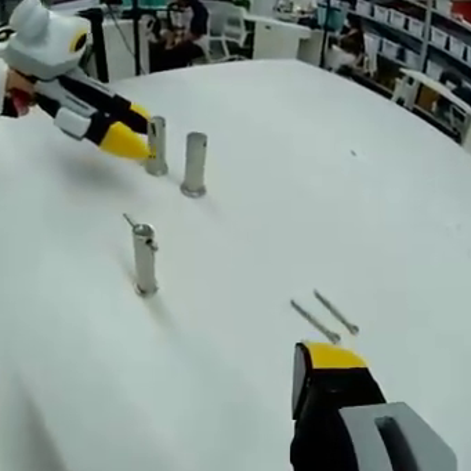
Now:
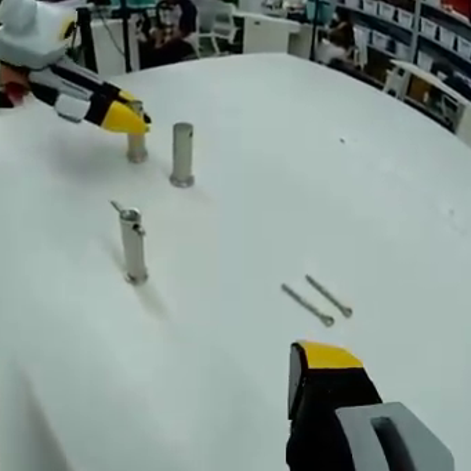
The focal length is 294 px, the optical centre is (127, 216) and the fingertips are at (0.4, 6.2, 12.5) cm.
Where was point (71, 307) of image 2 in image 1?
[78, 317]
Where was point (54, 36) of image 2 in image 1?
[65, 48]
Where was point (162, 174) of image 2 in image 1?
[173, 183]
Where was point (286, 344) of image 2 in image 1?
[290, 346]
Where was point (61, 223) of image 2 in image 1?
[71, 230]
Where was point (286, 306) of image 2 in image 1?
[294, 321]
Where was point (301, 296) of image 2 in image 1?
[309, 312]
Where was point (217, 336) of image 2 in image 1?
[224, 350]
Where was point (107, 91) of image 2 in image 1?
[114, 107]
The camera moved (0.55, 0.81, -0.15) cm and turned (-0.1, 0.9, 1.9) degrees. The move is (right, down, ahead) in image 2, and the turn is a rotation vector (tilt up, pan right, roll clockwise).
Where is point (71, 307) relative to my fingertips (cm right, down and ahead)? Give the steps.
Match in image 1: (78, 317)
Lens distortion: too large to triangulate
Estimated depth ~ 20.6 cm
Right of the camera ~ -4.1 cm
Down from the camera ~ 6.7 cm
Offset = (right, down, depth) - fingertips = (-4.1, 6.7, 20.6) - (0.4, 6.2, 12.5) = (-4.5, 0.5, 8.1) cm
Would the fingertips close on that exact spot? no
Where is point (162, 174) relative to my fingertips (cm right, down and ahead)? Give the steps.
Match in image 1: (173, 183)
Lens distortion: small
Corrected for the turn = (173, 183) rotated by (0.1, -0.9, -1.9) degrees = (167, 181)
Parallax in y = 181 - 174 = 7 px, too small to triangulate
Estimated depth ~ 31.7 cm
Right of the camera = (x - centre x) * depth / focal length = (162 - 127) * 31.7 / 294 = 3.8 cm
Down from the camera = (y - centre y) * depth / focal length = (174 - 216) * 31.7 / 294 = -4.5 cm
Offset = (right, down, depth) - fingertips = (3.8, -4.5, 31.7) - (0.4, 6.2, 12.5) = (3.4, -10.7, 19.2) cm
Would the fingertips close on that exact spot? no
